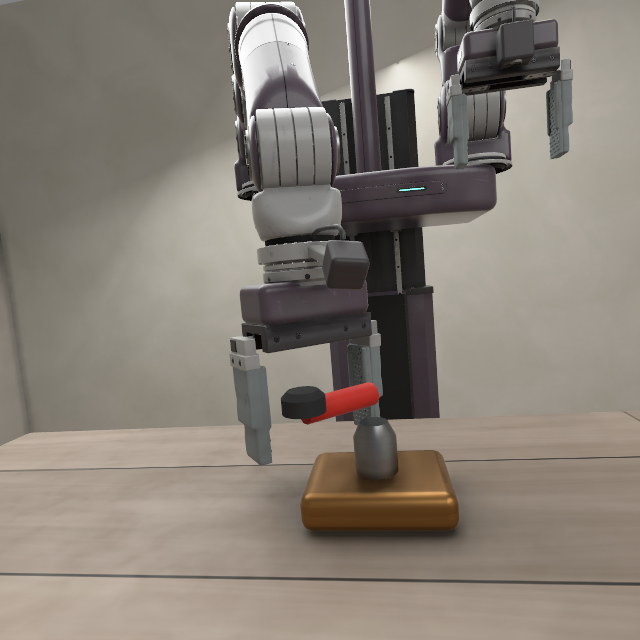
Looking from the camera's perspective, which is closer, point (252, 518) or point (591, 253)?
point (252, 518)

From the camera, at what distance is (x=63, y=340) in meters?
2.468

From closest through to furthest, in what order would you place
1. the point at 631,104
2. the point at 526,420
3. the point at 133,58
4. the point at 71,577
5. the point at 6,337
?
the point at 71,577, the point at 526,420, the point at 631,104, the point at 133,58, the point at 6,337

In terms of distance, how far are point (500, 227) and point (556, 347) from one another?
2.061ft

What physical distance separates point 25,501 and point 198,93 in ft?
7.505

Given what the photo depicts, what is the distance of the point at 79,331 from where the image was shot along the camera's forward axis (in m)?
2.449

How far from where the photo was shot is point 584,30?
1.963 metres

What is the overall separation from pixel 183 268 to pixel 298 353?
29.48 inches

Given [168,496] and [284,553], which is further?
[168,496]

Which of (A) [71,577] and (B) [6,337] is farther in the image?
(B) [6,337]

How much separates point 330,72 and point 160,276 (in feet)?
4.346

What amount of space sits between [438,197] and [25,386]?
8.704ft

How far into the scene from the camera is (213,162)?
2251 millimetres

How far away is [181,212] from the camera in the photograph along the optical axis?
2301mm

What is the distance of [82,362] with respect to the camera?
8.090 feet

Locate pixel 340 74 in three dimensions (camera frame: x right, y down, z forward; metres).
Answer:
(0.098, -1.170, 2.123)

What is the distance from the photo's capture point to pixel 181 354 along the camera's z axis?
2.380 metres

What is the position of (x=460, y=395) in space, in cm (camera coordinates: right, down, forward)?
(69.3, 37.3, 219.8)

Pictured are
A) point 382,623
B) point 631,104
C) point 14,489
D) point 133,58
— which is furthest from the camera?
point 133,58

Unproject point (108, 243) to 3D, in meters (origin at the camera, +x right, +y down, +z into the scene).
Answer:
(-1.127, -0.408, 2.373)

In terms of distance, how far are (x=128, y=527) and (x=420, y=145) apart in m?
2.129

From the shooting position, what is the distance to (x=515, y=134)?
6.706 feet

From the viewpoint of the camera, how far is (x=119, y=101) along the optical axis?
228.6 cm
